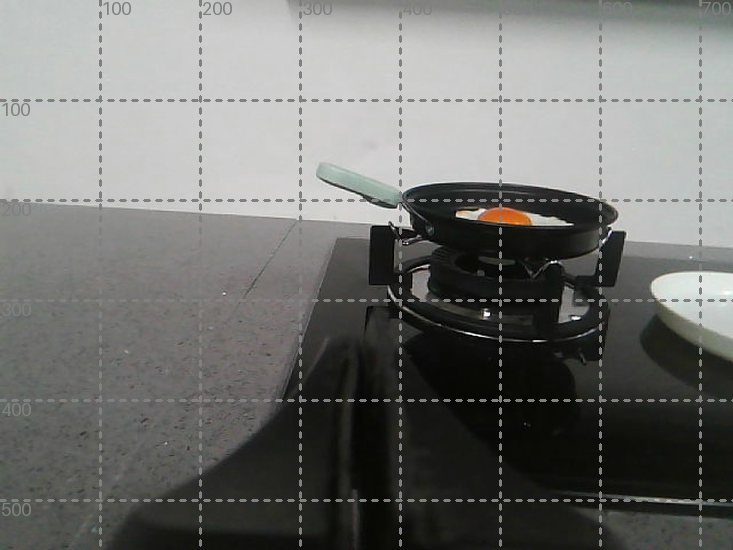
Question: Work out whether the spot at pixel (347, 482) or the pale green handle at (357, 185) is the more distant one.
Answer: the pale green handle at (357, 185)

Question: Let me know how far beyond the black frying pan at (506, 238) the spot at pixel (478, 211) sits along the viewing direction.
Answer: 10.2 centimeters

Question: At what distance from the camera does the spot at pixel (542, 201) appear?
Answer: 50.5 centimeters

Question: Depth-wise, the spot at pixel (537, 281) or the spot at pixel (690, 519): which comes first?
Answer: the spot at pixel (690, 519)

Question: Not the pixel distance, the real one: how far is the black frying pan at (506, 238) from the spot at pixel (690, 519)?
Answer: 18.6 centimeters

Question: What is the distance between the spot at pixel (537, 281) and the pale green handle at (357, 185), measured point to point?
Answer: 14.5 centimeters

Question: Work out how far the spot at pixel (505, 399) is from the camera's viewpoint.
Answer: 32.5 centimeters

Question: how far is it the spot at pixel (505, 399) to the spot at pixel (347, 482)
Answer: 26.6 centimeters

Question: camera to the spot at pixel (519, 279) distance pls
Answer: 43.3 centimeters

